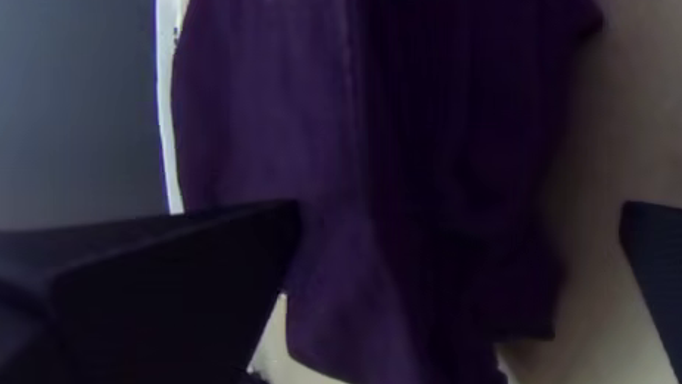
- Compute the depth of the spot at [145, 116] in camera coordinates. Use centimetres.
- I'd estimate 154 centimetres.
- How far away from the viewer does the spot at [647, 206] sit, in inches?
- 4 inches.
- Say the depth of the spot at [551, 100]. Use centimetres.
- 12 centimetres from the camera.
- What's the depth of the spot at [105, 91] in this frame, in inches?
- 58 inches, roughly.
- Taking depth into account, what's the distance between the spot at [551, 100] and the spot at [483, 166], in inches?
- roughly 1 inch
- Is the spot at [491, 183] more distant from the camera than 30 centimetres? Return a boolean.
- false
